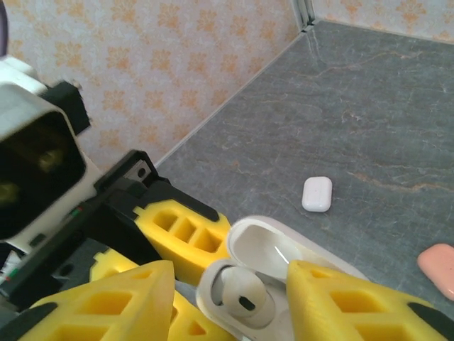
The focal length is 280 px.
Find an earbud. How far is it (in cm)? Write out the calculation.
Location: (238, 289)
Edge pixels: (217, 276), (273, 316)
Size in the image = √((273 − 217)² + (316 − 276)²) = 69 px
Real size ≈ 2.4 cm
Distance from the camera = focal length × real size ÷ size in the image = 280 × 2.4 ÷ 69 = 9.7 cm
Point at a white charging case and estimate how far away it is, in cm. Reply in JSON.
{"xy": [262, 245], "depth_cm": 10.4}
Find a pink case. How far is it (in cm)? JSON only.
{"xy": [435, 262], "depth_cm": 32.2}
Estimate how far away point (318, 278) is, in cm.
7.6
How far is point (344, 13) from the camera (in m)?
0.676
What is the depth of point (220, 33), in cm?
68.5
